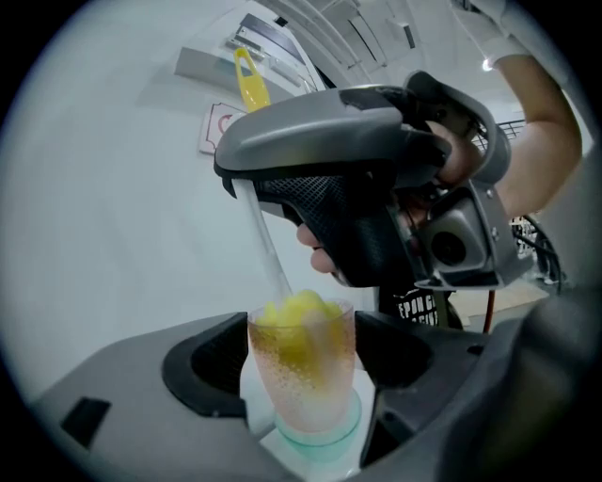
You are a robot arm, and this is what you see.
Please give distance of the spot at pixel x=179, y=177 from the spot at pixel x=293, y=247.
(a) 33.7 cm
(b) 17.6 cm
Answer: b
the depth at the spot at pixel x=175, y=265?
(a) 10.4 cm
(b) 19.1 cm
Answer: a
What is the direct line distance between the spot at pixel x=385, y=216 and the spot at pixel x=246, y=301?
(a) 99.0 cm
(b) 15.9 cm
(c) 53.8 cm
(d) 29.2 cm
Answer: b
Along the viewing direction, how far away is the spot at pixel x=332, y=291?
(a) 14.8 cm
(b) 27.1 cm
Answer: b
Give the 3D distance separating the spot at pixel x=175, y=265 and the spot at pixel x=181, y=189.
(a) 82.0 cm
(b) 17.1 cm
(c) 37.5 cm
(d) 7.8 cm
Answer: d
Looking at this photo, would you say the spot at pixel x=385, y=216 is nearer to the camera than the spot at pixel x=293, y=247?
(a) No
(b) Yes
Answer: b
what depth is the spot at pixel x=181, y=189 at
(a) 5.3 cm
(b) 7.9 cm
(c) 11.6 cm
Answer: c
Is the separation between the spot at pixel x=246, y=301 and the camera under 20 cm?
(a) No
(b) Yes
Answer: b
